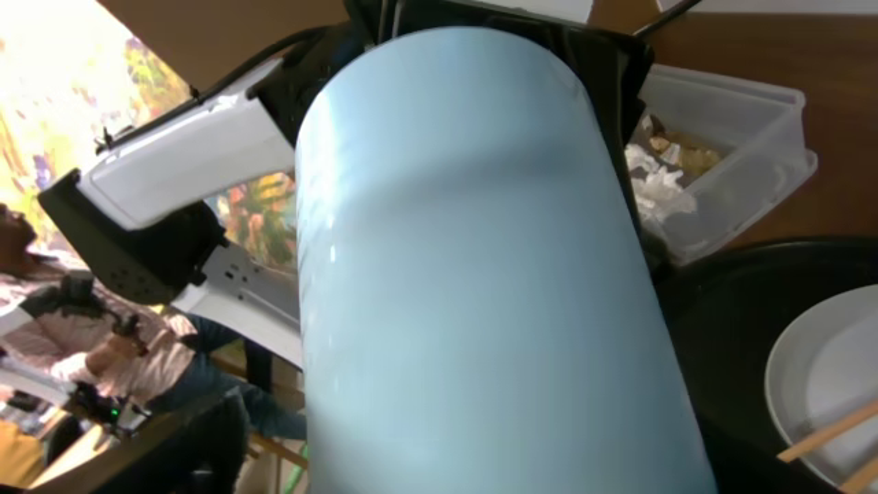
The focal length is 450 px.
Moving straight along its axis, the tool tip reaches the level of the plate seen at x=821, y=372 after 21.7cm.
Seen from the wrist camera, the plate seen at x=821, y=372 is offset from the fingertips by 31.5cm right.
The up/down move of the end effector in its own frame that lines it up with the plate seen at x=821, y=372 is 17.4cm down.
